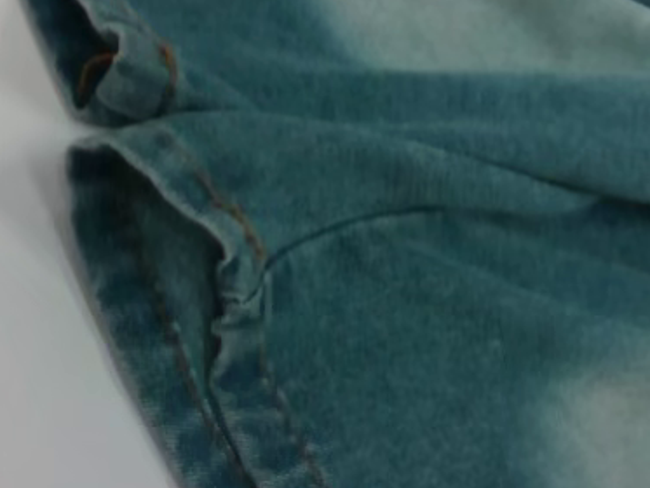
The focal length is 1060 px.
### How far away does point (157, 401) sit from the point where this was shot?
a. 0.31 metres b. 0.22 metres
b

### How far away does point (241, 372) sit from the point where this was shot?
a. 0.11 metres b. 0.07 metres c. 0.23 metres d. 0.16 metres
c

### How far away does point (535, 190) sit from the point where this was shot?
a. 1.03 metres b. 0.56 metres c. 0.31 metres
c

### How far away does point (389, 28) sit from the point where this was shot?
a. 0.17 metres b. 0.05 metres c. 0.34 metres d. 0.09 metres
c

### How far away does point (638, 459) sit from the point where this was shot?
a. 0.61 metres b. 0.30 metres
b

